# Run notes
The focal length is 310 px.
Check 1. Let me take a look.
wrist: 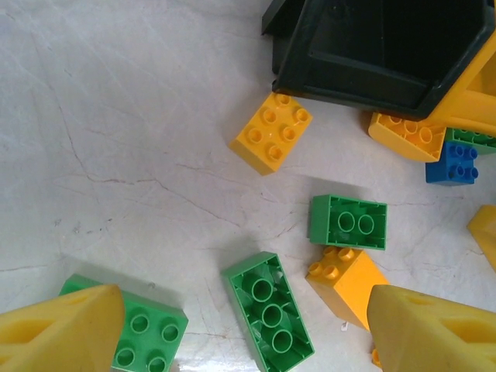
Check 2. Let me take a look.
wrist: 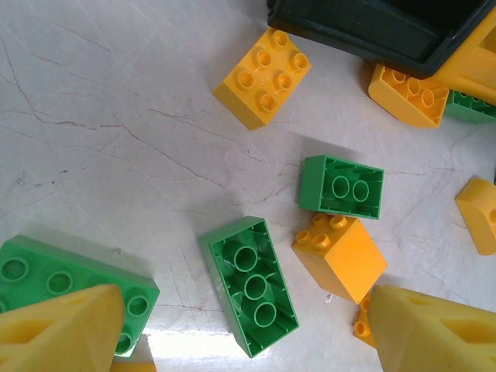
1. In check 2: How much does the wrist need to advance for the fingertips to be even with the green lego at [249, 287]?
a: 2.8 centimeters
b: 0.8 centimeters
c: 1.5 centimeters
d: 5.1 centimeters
d
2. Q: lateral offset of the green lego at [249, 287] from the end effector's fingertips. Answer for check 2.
0.2 centimeters right
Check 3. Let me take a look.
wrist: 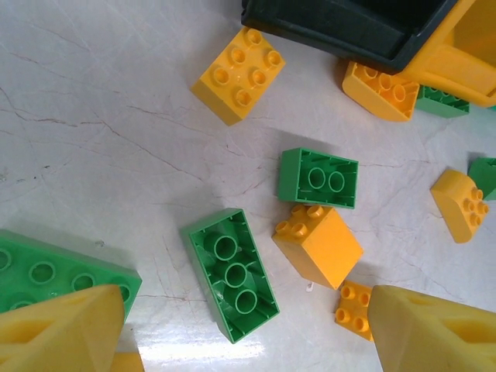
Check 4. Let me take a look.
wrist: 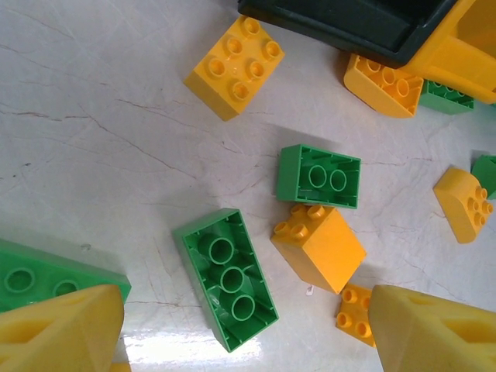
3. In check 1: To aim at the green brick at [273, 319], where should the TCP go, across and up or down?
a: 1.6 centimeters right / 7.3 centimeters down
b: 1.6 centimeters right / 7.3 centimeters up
a
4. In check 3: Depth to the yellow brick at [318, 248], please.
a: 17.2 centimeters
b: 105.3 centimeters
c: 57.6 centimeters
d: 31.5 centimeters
a
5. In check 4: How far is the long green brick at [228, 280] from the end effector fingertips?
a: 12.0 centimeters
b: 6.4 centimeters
b
